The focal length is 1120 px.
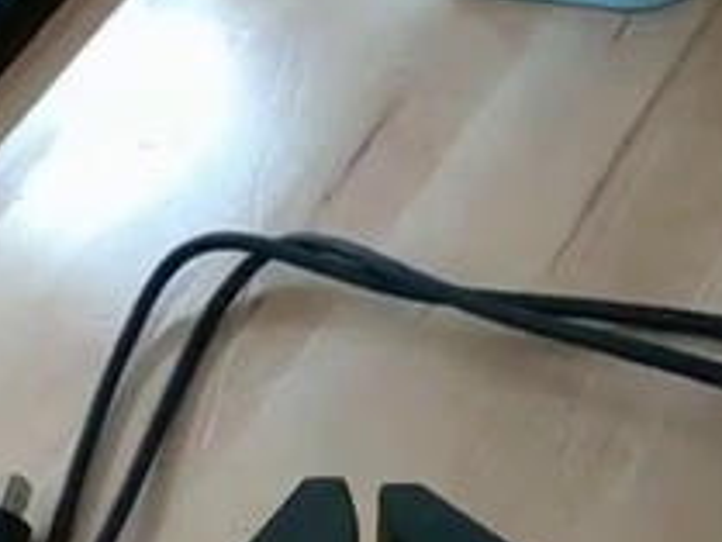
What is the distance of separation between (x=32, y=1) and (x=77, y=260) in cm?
12.6

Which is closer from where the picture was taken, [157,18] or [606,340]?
[606,340]

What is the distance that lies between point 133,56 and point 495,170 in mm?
145

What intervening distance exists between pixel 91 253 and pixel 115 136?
0.045 m

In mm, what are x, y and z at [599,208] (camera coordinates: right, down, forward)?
(52, -13, 255)

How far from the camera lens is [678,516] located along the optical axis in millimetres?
207

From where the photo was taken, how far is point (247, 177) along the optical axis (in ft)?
1.007

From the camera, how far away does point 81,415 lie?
279 millimetres

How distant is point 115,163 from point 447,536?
10.27 inches

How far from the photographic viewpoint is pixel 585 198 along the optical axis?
0.847ft

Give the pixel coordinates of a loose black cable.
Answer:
(533, 322)

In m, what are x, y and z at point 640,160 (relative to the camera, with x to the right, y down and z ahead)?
(0.062, -0.024, 0.259)

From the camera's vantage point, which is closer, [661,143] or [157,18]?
[661,143]

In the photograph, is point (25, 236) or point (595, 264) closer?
point (595, 264)

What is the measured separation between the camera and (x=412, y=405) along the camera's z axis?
0.797ft

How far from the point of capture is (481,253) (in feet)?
0.853

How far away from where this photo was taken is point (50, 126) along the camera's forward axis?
359 mm

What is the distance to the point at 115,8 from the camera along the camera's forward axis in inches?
15.06
